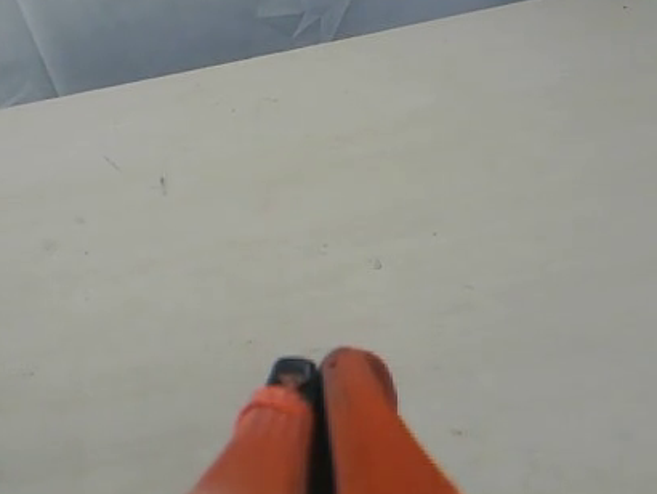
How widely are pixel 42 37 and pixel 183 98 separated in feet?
0.61

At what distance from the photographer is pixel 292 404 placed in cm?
9.9

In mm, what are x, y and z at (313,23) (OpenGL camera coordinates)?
(-14, 207, -722)

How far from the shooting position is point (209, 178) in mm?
516

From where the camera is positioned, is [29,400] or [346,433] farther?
[29,400]

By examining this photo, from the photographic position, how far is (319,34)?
28.70 inches

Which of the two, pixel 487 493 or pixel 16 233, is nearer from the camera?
pixel 487 493

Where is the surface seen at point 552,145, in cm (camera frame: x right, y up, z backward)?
(13.5, 6.2, -47.6)

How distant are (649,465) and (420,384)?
9.5cm

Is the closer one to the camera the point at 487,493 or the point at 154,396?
the point at 487,493

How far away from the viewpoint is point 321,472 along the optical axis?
10.0 centimetres

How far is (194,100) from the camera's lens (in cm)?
61.4

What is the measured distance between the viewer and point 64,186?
1.773 feet

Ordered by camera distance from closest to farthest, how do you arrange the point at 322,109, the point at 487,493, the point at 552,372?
the point at 487,493 → the point at 552,372 → the point at 322,109

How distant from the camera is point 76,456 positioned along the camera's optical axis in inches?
13.86

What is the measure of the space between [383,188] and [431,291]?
99 mm

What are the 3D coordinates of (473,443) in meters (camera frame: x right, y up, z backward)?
(0.058, -0.078, -0.321)

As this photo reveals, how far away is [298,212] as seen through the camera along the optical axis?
0.47m

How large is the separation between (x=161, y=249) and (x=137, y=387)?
0.348 feet

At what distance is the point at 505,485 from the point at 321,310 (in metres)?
0.13

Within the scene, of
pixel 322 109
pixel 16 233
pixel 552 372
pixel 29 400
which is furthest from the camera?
pixel 322 109

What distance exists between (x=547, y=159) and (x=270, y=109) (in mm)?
213

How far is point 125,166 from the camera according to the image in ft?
1.80
